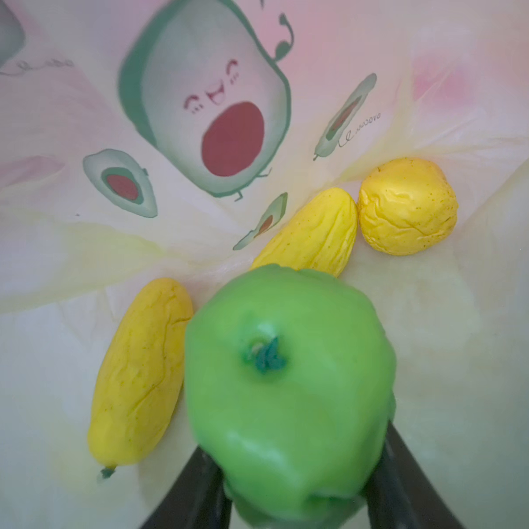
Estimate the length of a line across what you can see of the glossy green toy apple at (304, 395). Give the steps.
Actual span ≈ 5.3 cm
Opposite edges: (185, 395), (393, 395)
Apparent span = 393 − 185 = 208 px
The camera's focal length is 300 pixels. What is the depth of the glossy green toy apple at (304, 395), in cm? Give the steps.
Depth = focal length × actual span / apparent span = 300 × 5.3 / 208 = 7.6 cm
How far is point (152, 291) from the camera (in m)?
0.211
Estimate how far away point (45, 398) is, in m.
0.227
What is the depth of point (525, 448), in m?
0.160
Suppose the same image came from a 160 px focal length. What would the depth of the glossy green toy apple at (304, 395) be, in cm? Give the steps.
Depth = focal length × actual span / apparent span = 160 × 5.3 / 208 = 4.1 cm
